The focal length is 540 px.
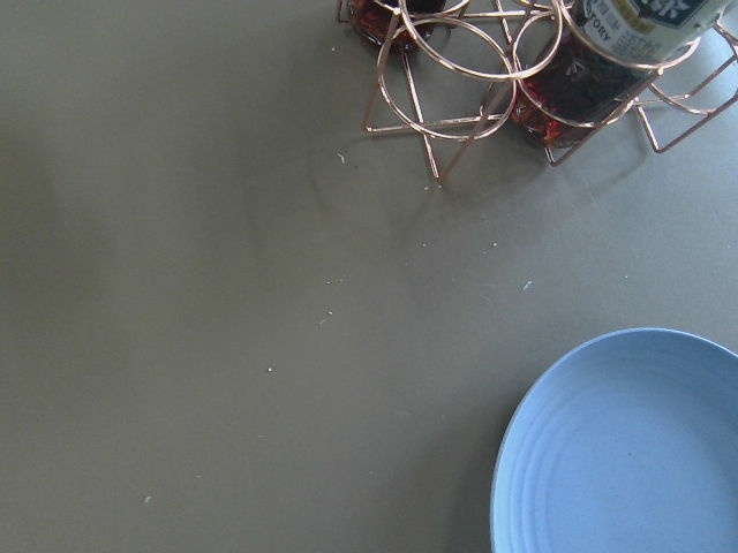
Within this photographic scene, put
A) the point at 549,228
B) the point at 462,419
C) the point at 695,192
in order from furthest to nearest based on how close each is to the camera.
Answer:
the point at 695,192 → the point at 549,228 → the point at 462,419

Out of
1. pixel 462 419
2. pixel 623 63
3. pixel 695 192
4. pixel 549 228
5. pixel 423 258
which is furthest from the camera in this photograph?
pixel 695 192

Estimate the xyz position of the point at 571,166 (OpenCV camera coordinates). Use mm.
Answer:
(146, -82, 389)

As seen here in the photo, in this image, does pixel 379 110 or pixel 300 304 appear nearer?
pixel 300 304

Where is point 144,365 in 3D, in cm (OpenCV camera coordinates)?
(-12.6, 4.8, 30.1)

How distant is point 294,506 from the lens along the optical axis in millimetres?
296

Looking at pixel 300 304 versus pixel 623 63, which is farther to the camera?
pixel 300 304

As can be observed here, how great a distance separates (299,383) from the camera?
31.4cm

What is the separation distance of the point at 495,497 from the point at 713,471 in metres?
0.161

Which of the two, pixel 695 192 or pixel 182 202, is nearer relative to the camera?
pixel 182 202

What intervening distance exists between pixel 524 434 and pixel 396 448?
0.074m

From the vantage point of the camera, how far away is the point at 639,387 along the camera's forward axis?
34.5 centimetres

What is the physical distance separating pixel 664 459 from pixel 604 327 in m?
0.089

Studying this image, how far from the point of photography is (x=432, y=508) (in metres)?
0.309

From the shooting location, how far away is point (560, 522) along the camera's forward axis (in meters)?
0.316

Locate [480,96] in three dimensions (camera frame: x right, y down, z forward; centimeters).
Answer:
(8.1, -13.4, 39.1)

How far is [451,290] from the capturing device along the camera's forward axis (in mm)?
347

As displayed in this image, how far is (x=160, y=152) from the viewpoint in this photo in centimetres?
33.7

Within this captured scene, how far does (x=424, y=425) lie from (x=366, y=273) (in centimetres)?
10.0

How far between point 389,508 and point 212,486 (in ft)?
0.323

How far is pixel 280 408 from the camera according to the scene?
0.308 meters

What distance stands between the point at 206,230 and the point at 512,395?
0.215 meters

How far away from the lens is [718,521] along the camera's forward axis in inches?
13.04
